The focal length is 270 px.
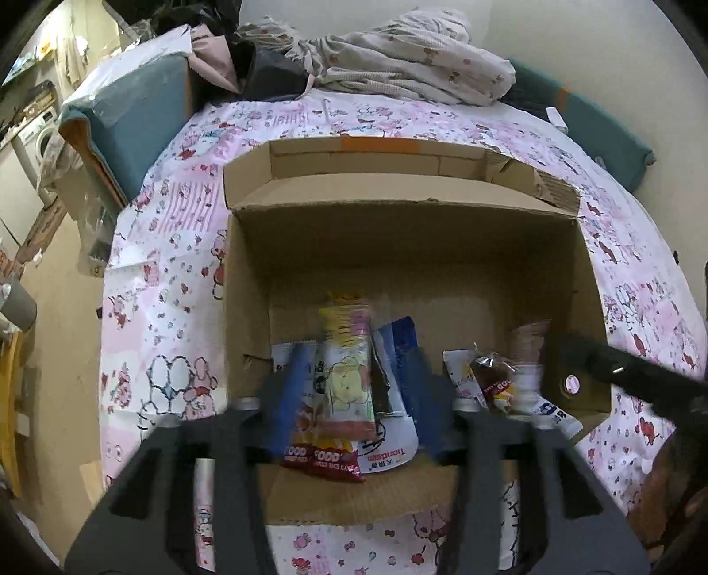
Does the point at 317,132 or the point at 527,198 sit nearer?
the point at 527,198

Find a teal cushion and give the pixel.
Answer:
(132,128)

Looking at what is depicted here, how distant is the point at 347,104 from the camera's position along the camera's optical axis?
0.637 metres

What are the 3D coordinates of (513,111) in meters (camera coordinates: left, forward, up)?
(-0.639, 0.810, 0.698)

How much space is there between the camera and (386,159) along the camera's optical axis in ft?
1.014

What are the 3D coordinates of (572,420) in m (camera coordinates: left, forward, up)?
(-0.185, 0.156, -0.118)

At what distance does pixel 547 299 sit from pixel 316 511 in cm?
27.2

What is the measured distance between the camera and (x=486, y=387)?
21.4cm

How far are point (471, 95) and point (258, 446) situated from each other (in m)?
1.078

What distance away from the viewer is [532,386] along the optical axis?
19.8cm

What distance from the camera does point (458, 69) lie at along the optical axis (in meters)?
0.651

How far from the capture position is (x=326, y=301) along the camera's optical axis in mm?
237

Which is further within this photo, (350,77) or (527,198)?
(350,77)

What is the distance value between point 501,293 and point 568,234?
98mm

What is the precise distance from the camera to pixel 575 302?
19.0cm

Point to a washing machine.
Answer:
[40,137]

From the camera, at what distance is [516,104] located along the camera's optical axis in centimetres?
84.7

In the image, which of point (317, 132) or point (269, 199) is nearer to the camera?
point (269, 199)

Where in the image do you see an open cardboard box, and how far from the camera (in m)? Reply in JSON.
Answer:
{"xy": [248, 283], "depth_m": 0.170}

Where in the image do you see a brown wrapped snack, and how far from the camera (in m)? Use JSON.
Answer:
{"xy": [491, 380], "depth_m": 0.217}

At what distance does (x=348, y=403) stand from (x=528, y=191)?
10.97 inches
